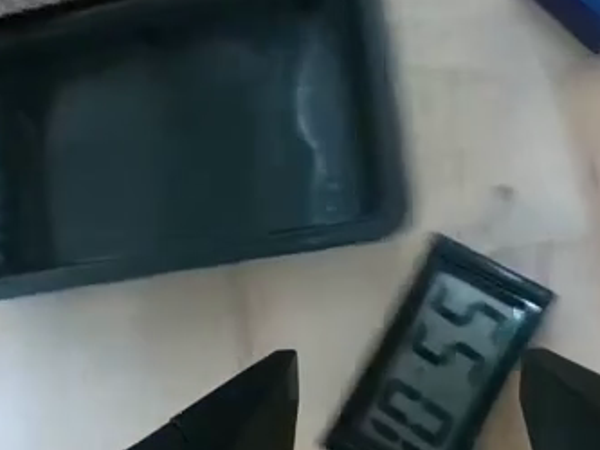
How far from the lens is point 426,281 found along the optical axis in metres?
0.147

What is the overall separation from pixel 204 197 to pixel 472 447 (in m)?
0.102

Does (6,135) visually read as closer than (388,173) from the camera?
No

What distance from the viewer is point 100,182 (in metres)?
0.186

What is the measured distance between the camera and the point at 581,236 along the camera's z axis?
14.8cm

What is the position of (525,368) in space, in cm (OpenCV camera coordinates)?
(4.0, 2.6, 9.9)

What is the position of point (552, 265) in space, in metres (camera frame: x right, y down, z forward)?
(0.067, 0.011, 0.149)

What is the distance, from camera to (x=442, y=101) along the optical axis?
166mm

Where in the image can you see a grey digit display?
(436, 377)

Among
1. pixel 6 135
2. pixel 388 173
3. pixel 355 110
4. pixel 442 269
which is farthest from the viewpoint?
pixel 6 135

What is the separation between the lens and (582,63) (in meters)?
0.158

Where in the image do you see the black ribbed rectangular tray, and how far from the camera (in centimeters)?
[157,137], 18.4 centimeters

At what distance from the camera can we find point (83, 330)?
0.588 feet

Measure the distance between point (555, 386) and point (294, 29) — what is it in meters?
0.133

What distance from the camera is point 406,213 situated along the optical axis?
109 mm

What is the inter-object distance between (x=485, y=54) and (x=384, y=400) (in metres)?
0.101

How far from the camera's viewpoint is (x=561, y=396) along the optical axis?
8.2cm

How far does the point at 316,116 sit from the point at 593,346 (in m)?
0.100

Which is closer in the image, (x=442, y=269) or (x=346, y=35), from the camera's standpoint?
(x=442, y=269)
